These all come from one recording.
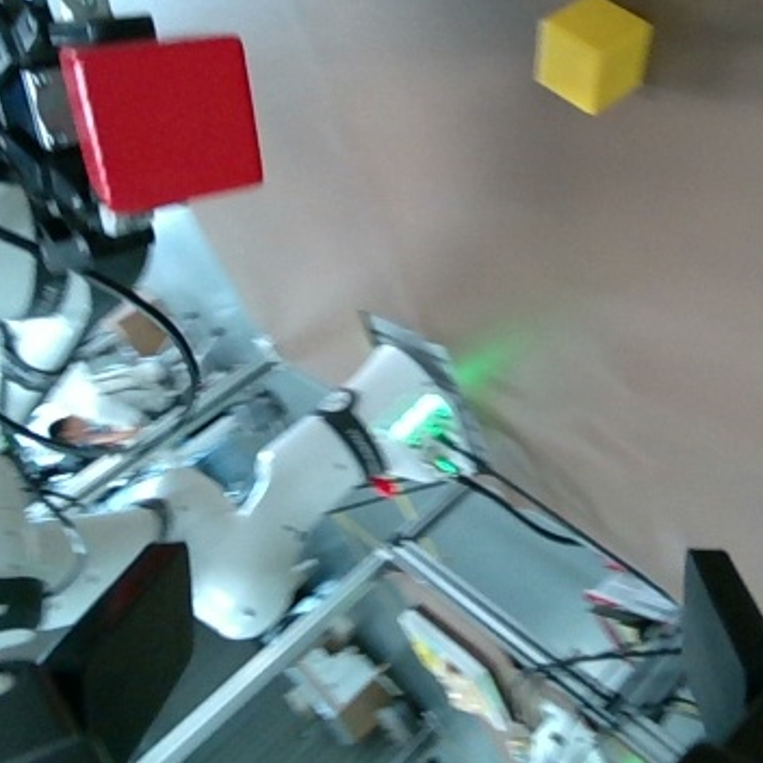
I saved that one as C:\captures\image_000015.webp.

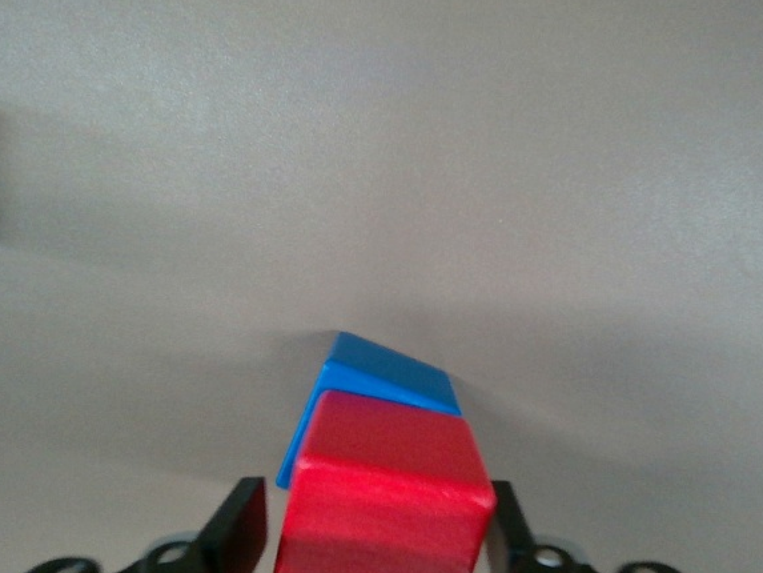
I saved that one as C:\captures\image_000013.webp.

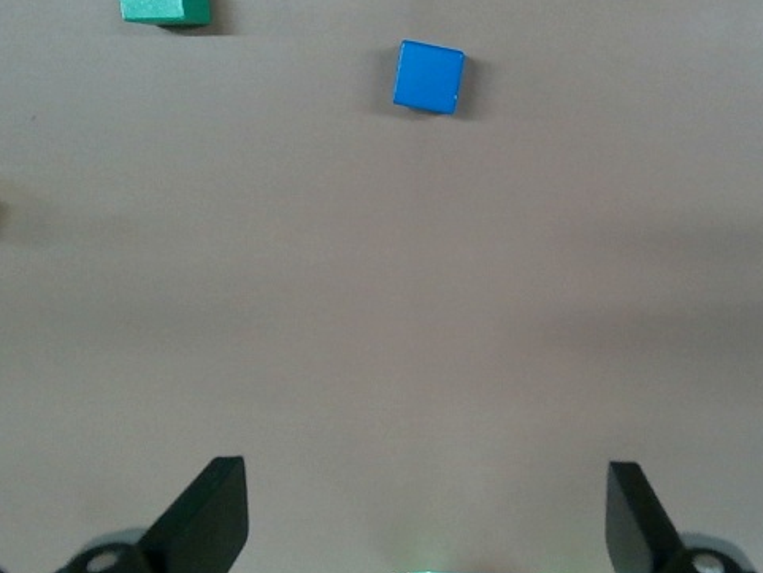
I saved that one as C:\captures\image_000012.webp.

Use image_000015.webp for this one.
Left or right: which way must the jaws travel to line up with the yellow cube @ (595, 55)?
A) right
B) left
A
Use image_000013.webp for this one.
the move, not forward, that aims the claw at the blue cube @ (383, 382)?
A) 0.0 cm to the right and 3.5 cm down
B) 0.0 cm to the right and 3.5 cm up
B
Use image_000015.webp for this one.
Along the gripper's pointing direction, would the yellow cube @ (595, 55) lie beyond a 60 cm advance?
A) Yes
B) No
B
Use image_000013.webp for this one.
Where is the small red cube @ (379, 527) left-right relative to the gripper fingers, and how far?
0.2 cm to the right.
